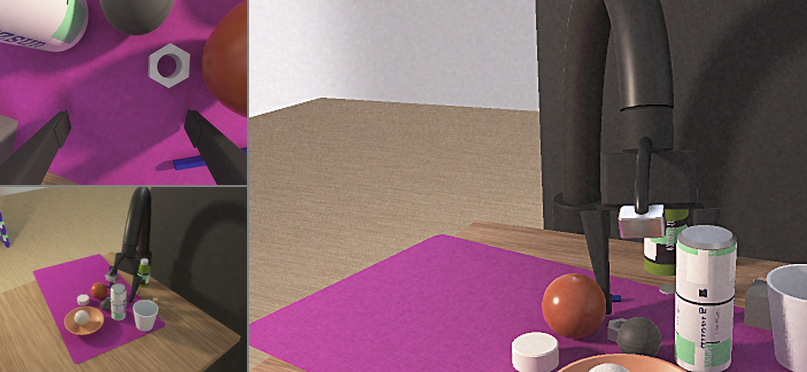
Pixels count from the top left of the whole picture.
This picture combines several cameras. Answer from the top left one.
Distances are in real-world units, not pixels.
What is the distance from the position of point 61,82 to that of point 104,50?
0.044 m

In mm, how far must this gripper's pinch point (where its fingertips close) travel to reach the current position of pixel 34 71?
85

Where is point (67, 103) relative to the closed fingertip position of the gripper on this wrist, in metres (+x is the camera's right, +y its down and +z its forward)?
(-0.049, -0.011, 0.010)

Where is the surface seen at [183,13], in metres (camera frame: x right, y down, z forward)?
(0.042, -0.056, 0.104)

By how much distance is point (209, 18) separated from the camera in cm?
10.3

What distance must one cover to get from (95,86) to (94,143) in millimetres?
50

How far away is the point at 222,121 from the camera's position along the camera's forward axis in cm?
11.5

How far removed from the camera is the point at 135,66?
0.371ft

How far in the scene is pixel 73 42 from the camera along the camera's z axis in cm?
10.3

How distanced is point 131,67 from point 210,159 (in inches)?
3.05

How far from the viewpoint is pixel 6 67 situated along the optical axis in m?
0.121

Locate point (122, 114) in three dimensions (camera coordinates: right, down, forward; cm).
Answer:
(-0.1, 1.8, 12.0)

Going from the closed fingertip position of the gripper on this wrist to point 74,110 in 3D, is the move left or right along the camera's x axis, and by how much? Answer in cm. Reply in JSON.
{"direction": "left", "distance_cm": 4.4}

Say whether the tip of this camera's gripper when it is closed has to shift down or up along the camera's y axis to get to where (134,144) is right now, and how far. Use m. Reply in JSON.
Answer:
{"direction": "down", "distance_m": 0.023}

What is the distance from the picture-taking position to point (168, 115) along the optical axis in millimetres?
117

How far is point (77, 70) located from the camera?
11.7cm

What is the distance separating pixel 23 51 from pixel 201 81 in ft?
0.464

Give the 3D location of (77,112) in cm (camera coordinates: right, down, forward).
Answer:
(-3.9, 1.7, 12.3)

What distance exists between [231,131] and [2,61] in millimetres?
192

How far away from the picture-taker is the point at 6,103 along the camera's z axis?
127 mm

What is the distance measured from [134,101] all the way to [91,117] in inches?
1.49

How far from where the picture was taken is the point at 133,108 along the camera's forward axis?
119 mm
